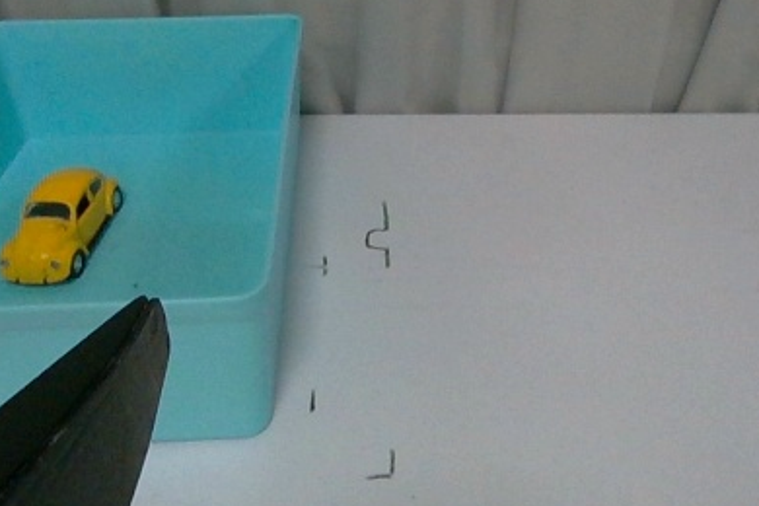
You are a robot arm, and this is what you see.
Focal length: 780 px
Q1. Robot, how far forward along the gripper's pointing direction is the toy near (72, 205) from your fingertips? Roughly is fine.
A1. 31cm

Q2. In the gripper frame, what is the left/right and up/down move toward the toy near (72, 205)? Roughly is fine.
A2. 21cm to the left / 20cm down

